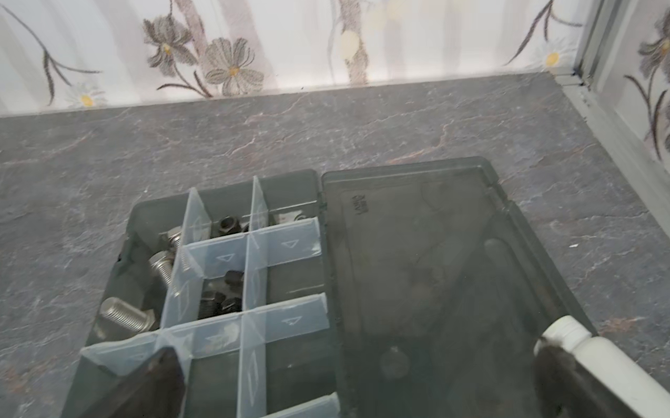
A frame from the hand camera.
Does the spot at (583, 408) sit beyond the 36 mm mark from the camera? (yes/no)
Yes
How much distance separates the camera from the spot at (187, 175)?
Roughly 491 mm.
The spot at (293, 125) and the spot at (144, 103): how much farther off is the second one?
It's 129 mm farther away.
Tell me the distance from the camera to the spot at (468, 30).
Close to 529 mm.
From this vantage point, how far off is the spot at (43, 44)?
Roughly 592 mm from the viewpoint.
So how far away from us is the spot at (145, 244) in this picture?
Depth: 380 mm.
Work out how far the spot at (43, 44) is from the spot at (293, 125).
Just about 451 mm.
